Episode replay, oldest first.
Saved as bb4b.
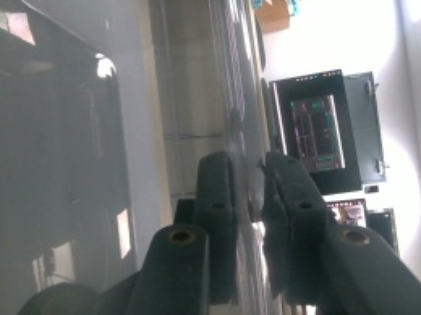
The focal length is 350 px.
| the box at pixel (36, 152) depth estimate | 0.19 meters. |
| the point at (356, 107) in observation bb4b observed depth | 3.76 meters. |
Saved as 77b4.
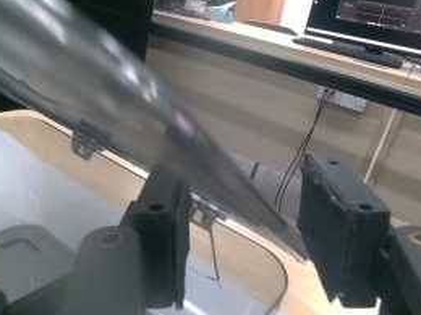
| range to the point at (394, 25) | 1.39 meters. |
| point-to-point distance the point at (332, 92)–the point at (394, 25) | 0.46 meters. |
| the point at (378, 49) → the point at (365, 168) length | 0.54 meters. |
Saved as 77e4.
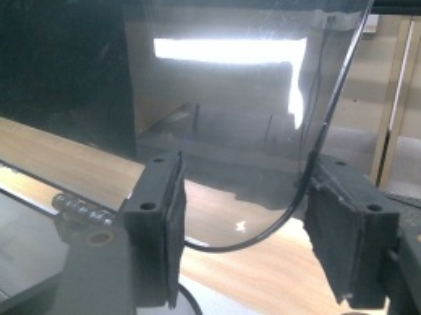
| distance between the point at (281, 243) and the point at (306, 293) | 0.04 meters. |
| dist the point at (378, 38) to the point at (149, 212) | 1.19 meters. |
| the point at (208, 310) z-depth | 0.19 meters. |
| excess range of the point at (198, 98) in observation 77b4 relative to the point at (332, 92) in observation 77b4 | 0.35 meters. |
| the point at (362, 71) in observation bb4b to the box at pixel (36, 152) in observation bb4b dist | 4.09 meters. |
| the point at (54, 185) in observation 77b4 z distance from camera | 0.28 meters. |
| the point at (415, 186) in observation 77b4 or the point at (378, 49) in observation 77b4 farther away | The point at (378, 49) in observation 77b4. |
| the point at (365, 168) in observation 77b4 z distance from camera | 1.28 meters. |
